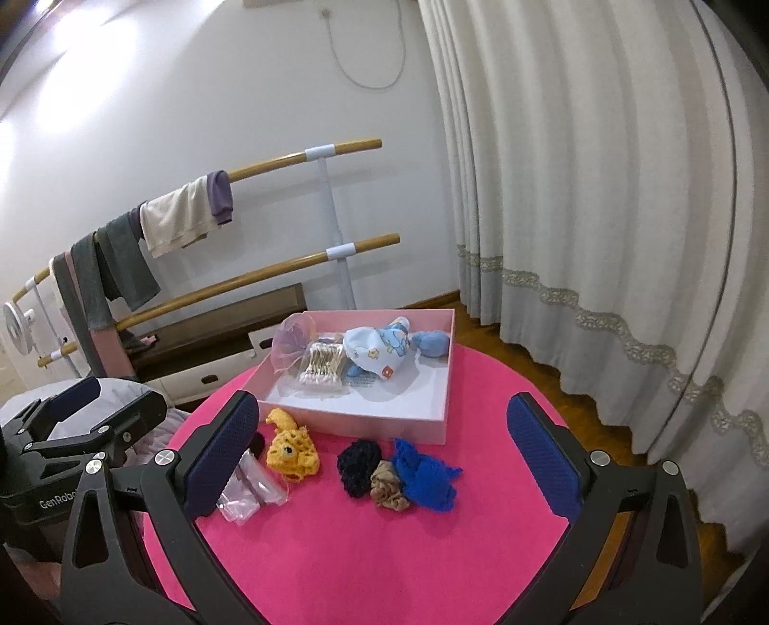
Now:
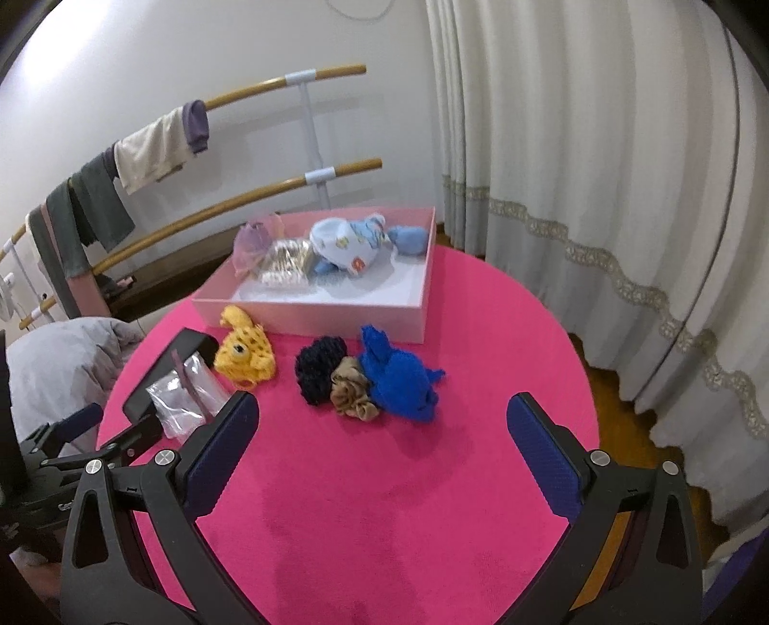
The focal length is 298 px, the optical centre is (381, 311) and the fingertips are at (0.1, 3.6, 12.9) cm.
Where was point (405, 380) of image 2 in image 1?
[431, 484]
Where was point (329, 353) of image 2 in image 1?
[367, 456]
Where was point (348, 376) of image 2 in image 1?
[384, 478]
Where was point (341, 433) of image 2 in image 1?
[377, 521]
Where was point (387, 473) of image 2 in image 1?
[414, 550]
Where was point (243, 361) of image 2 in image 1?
[292, 460]
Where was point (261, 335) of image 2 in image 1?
[305, 437]
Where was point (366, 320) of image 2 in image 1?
[398, 430]
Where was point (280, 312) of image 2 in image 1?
[321, 417]
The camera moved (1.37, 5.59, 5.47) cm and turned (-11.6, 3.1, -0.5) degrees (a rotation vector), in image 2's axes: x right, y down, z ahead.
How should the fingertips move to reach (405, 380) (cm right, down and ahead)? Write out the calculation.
In image 1: (431, 484)
Lens distortion: too large to triangulate
Depth ~ 20.8 cm
Right of the camera ~ 1.8 cm
Down from the camera ~ 5.0 cm
From the fingertips = (right, down, depth) - fingertips = (1.8, 5.0, 20.8) - (0.1, 3.6, 12.9) = (1.7, 1.4, 7.9) cm
Between the fingers? no
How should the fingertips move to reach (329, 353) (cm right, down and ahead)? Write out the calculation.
In image 1: (367, 456)
Lens distortion: too large to triangulate
Depth ~ 25.7 cm
Right of the camera = (x - centre x) * depth / focal length = (329 - 381) * 25.7 / 298 = -4.5 cm
Down from the camera = (y - centre y) * depth / focal length = (353 - 311) * 25.7 / 298 = 3.6 cm
From the fingertips = (right, down, depth) - fingertips = (-4.5, 3.6, 25.7) - (0.1, 3.6, 12.9) = (-4.6, 0.0, 12.8) cm
Between the fingers? no
